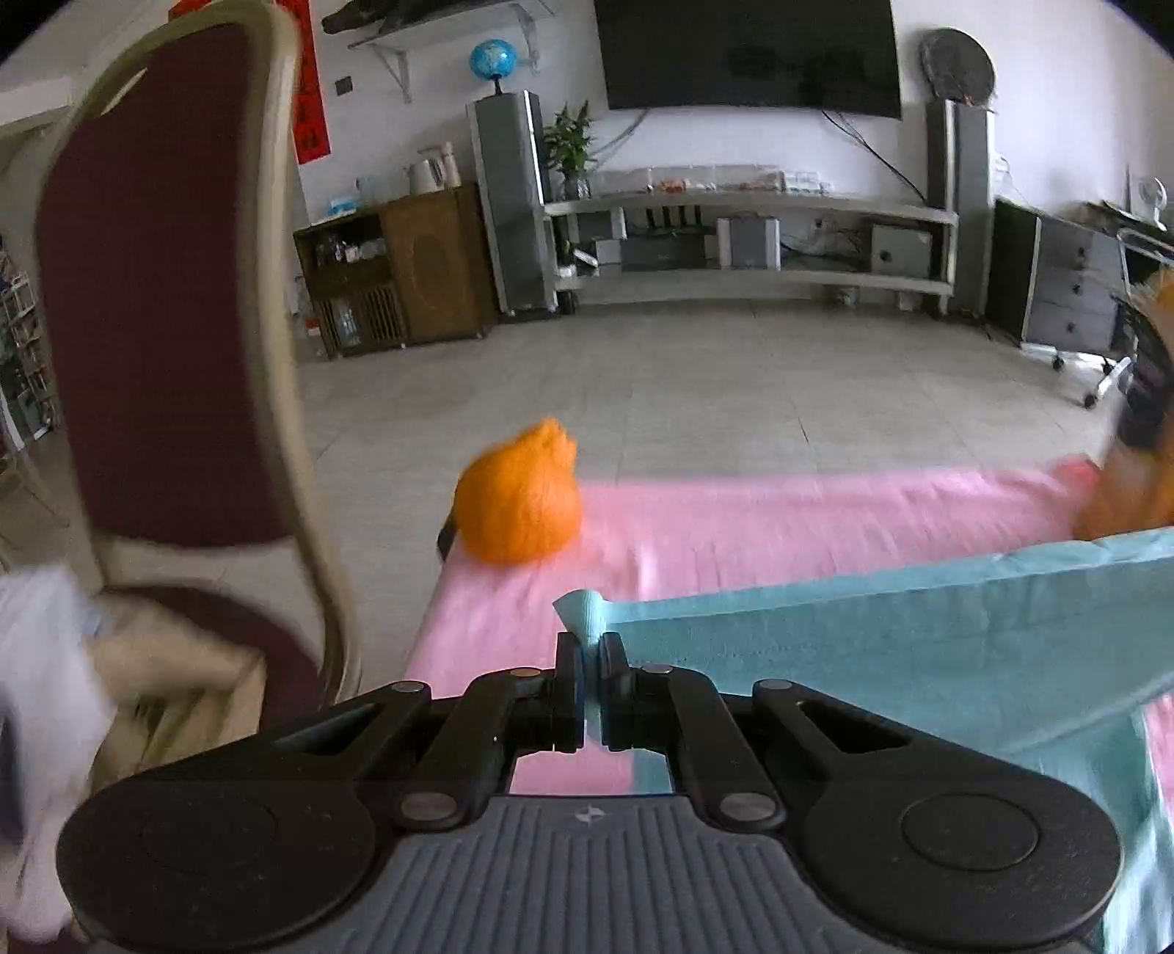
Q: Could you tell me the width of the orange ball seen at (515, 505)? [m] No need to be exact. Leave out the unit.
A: 0.10
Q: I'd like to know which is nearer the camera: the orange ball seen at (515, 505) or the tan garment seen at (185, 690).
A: tan garment
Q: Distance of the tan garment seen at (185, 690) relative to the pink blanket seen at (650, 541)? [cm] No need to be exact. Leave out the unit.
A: 34
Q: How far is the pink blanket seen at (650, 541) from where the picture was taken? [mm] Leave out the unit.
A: 419
